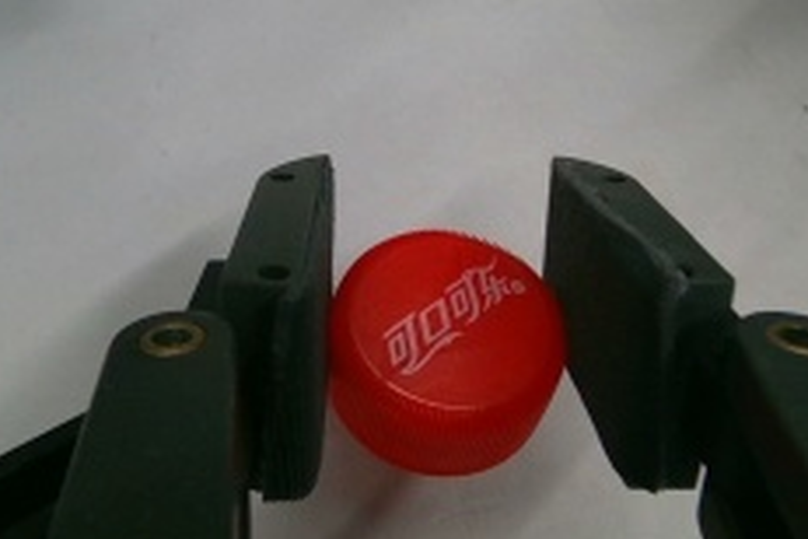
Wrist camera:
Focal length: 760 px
Q1. Find the distance between the red bottle cap at (445, 355) and the camera.
a) 43 millimeters
b) 21 millimeters
c) 11 millimeters
d) 87 millimeters
A1. d)

Q2. From this photo, how wide is the red bottle cap at (445, 355)?
a) 46 millimeters
b) 28 millimeters
A2. b)

